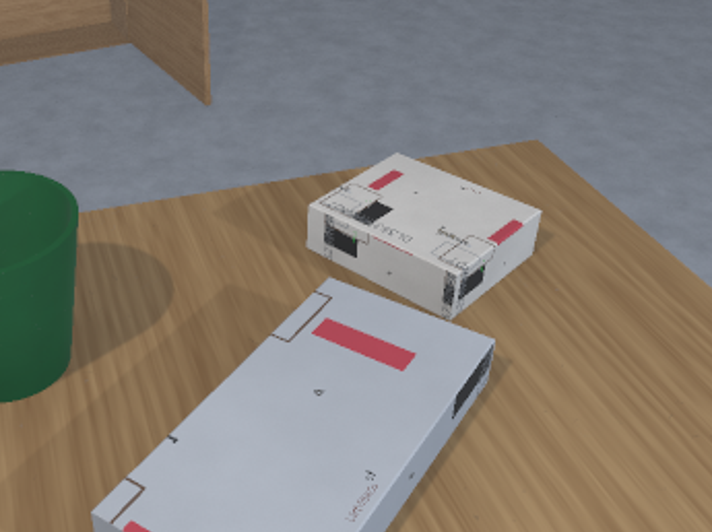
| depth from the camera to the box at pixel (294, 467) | 13 inches |
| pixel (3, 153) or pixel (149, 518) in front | pixel (149, 518) |
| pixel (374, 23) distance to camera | 99 inches |
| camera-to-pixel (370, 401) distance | 14 inches |
